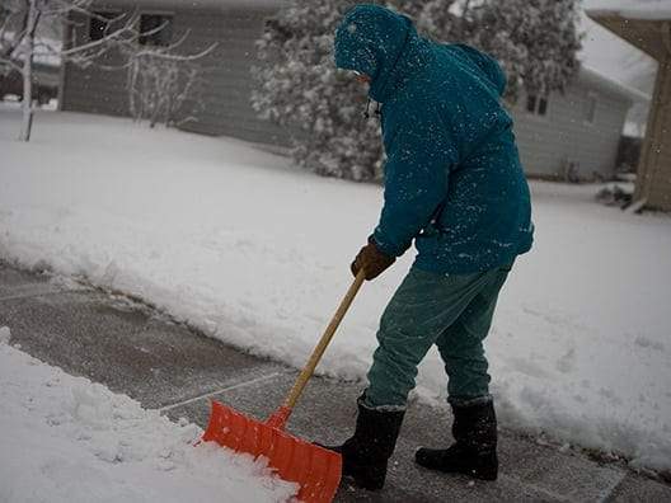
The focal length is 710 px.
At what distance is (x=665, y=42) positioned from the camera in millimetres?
6899

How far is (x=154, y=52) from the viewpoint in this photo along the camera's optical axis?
34.1 ft

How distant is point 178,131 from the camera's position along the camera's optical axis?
42.1ft

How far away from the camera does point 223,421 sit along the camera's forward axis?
2.38m

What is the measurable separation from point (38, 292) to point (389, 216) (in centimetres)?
265

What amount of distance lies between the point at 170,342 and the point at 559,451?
1.91m

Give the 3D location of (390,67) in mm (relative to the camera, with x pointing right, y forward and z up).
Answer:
(167, 2156, 559)

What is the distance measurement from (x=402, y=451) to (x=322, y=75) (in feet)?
26.4

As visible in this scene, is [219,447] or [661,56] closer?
[219,447]

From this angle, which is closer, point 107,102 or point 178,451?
point 178,451

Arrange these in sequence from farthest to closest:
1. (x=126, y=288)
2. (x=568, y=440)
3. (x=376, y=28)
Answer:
(x=126, y=288), (x=568, y=440), (x=376, y=28)

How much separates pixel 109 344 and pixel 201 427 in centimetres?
97

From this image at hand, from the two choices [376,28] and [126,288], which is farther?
[126,288]

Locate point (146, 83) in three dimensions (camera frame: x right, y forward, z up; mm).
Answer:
(-3388, 12531, 3024)

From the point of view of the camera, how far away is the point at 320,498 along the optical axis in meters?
2.17

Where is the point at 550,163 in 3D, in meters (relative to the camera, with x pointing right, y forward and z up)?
(5.43, 18.08, 2.23)

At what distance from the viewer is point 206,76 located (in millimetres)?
13007

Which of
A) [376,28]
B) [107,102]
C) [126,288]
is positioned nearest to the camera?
[376,28]

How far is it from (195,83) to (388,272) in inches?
331

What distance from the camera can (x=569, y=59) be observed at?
1184 cm

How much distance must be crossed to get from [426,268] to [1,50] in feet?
32.8

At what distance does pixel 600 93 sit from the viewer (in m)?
21.0

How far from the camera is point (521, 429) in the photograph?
10.0ft
